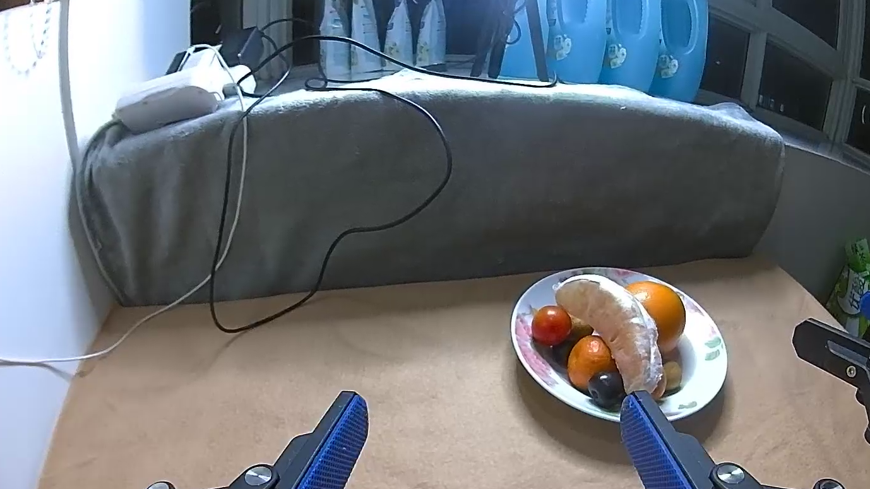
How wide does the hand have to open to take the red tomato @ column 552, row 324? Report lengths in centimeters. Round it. About 3 cm
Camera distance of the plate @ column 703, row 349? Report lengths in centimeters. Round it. About 29 cm
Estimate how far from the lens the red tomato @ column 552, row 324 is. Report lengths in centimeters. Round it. About 28 cm
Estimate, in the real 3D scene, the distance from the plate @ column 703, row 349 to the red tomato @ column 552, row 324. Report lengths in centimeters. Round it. About 13 cm
